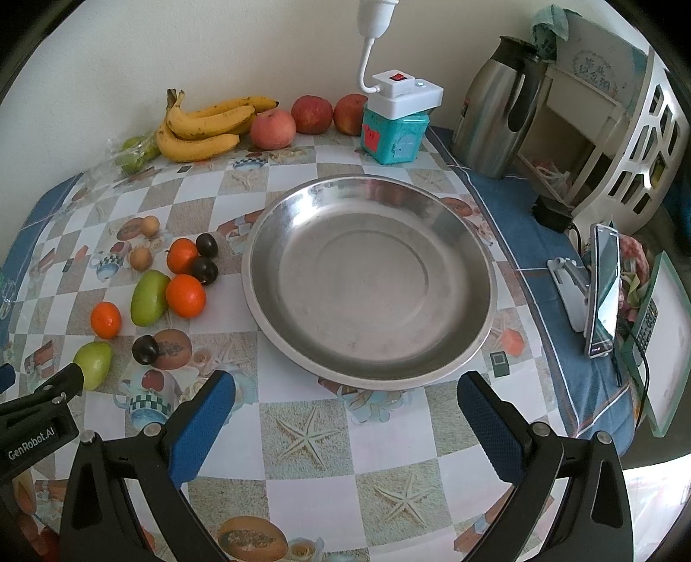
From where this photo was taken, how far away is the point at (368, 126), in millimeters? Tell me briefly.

About 325 mm.

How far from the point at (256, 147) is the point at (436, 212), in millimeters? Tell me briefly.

Approximately 301 mm.

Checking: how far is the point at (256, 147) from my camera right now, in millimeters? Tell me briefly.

364 mm.

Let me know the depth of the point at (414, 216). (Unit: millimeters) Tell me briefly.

286 mm, roughly.

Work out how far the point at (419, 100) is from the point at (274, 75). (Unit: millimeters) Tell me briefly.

280 mm

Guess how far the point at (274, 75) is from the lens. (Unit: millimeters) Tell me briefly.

Looks like 347 mm.

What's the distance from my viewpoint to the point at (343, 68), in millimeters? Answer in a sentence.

It's about 355 mm away.

